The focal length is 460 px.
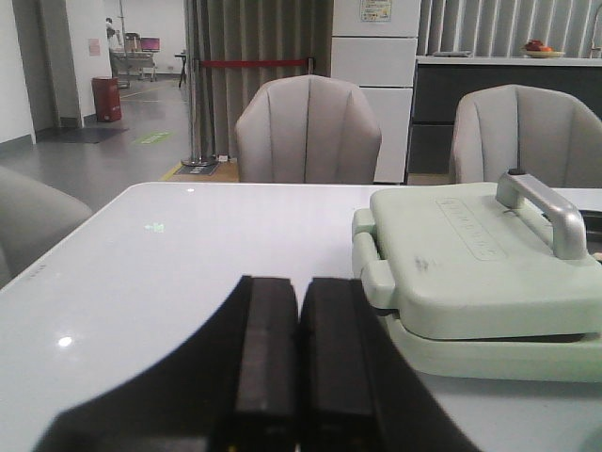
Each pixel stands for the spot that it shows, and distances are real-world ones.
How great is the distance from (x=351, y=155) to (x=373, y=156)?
8.3 centimetres

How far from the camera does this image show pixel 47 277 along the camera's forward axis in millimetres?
559

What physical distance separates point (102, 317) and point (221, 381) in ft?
1.502

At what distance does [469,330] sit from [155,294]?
1.127 ft

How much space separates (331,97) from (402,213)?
1.172 m

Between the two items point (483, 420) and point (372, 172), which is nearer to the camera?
point (483, 420)

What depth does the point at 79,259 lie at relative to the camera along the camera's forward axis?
1.981ft

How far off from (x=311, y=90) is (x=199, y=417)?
1.600m

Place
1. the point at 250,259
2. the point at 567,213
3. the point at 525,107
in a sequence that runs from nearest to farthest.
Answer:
the point at 567,213 → the point at 250,259 → the point at 525,107

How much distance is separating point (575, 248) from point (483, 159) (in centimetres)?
101.8

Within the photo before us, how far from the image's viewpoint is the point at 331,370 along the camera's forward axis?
0.079m

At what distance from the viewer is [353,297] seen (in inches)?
4.15

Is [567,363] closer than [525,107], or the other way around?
[567,363]

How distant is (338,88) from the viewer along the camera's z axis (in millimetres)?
1584

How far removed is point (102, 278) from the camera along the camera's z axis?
0.559 metres

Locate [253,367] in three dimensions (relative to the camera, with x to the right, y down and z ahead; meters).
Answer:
(-0.008, 0.028, 0.081)

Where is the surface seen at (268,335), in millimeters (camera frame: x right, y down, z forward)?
(-7, 26, 91)

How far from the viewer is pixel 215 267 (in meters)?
0.588

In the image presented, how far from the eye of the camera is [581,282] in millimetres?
347

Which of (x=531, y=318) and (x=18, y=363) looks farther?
(x=18, y=363)

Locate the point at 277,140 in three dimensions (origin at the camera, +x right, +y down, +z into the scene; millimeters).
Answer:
(-84, -225, 1607)

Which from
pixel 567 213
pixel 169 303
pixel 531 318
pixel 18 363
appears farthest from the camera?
pixel 169 303
